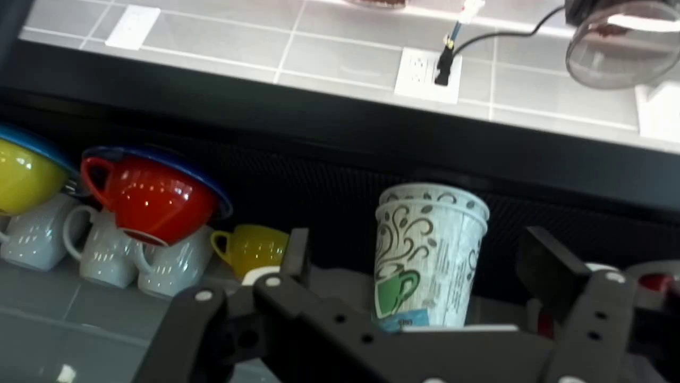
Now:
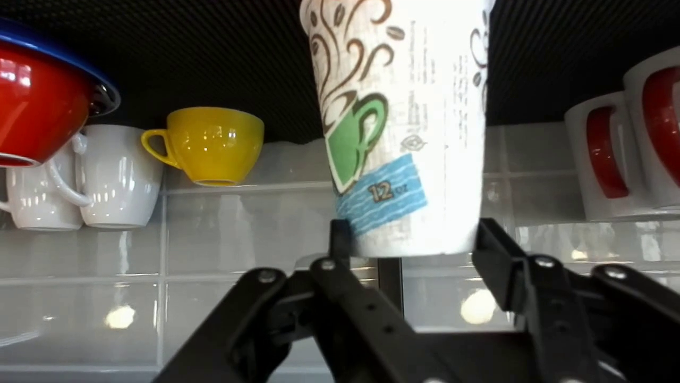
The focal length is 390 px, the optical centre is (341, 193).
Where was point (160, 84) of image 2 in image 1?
[249, 207]
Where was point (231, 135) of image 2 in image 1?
[279, 251]
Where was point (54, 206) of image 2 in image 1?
[117, 266]
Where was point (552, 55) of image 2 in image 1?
hidden
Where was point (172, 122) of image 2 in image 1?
[238, 230]
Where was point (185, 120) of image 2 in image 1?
[249, 232]
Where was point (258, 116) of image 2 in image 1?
hidden
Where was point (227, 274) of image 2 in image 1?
hidden
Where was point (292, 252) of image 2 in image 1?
hidden
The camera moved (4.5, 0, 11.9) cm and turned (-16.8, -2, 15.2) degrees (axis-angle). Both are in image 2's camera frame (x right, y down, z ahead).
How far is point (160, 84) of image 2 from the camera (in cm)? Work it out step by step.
Same point in image 1: (249, 207)
Lens distortion: small
Corrected for the turn = (249, 207) rotated by (16.8, 2, -15.2) degrees = (253, 115)
Disparity in x = 253 - 160 = 93 px
Pixels from centre = 253 - 341 = -88 px
Depth = (focal length * move right - pixels from centre * move ahead) / disparity = (390 * 4.5 - (-88) * 11.9) / 93 = (1755 - (-1047.2)) / 93 = 2802.2 / 93 = 30.1 cm
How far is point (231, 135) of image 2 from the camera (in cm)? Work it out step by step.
Same point in image 1: (279, 251)
Lens distortion: small
Corrected for the turn = (279, 251) rotated by (16.8, 2, -15.2) degrees = (295, 150)
Disparity in x = 295 - 231 = 64 px
Pixels from centre = 295 - 341 = -46 px
Depth = (focal length * move right - pixels from centre * move ahead) / disparity = (390 * 4.5 - (-46) * 11.9) / 64 = (1755 - (-547.4)) / 64 = 2302.4 / 64 = 36.0 cm
